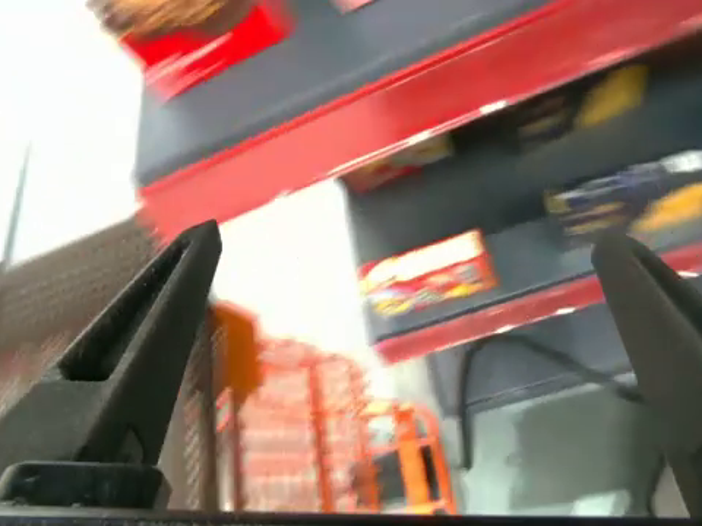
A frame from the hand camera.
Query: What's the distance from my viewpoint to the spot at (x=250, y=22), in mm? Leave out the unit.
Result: 283
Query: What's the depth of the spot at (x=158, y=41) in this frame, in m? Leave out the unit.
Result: 0.282
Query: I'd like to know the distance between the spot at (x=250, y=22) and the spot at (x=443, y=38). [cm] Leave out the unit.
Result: 11.5
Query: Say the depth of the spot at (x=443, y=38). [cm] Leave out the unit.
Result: 24.7
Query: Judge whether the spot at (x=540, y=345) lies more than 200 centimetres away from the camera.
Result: no
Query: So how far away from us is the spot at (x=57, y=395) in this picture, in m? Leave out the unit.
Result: 0.075
